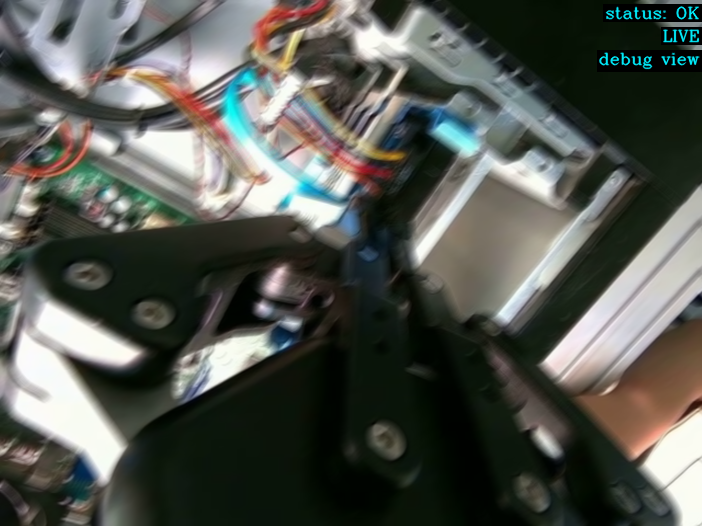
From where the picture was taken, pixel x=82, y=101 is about 205 mm away.
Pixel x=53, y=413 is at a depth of 73 mm.
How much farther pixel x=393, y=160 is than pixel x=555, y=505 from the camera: 89 mm.
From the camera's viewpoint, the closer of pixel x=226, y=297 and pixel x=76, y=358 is pixel x=76, y=358.
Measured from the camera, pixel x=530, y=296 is 171 mm away.
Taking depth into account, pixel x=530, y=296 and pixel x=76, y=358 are 154 mm apart.
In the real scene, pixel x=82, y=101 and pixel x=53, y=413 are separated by 184 mm, point to point.
